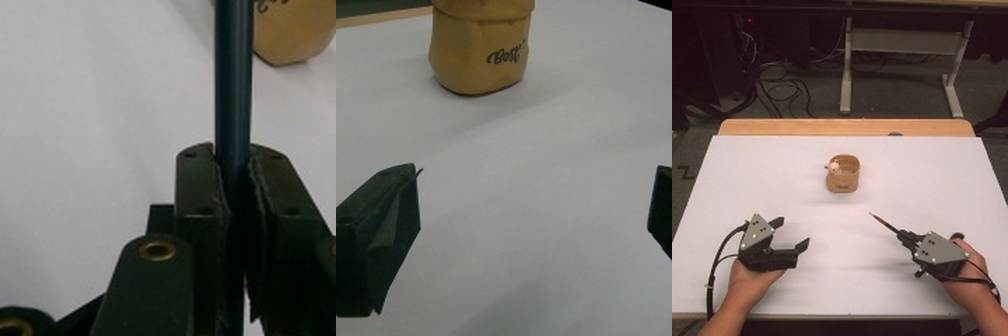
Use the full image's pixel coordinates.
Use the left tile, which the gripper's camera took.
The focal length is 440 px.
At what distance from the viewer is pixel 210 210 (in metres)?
0.076

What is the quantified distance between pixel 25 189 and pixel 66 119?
0.038 meters

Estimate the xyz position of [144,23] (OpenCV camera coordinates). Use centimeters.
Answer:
(-1.3, -8.0, 24.4)

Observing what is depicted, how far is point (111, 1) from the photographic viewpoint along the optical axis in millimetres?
244

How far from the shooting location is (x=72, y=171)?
0.552 ft

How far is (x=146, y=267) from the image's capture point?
6.4 centimetres

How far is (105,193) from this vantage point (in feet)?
0.551

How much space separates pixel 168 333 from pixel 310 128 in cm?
22.1

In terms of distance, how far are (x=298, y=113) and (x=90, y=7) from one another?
13.0cm

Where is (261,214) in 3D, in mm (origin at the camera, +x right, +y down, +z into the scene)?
(17, 8, 78)

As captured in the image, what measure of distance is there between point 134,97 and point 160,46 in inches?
1.90

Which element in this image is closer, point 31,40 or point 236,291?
point 236,291

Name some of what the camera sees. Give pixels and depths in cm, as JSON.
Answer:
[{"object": "dark blue shaft", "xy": [232, 52], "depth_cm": 8.8}]

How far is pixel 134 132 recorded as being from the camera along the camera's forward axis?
0.632 ft

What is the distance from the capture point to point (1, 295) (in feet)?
0.433

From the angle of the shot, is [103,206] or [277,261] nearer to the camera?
[277,261]

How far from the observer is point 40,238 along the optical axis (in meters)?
0.147

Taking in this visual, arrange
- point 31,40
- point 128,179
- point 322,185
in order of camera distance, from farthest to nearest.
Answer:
point 322,185
point 31,40
point 128,179
